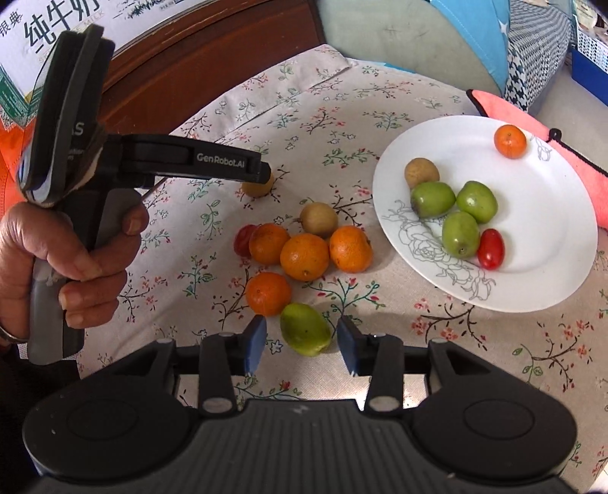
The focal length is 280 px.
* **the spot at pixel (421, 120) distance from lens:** 27.1 cm
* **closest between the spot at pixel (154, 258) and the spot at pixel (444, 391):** The spot at pixel (444, 391)
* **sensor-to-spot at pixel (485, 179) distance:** 19.9 cm
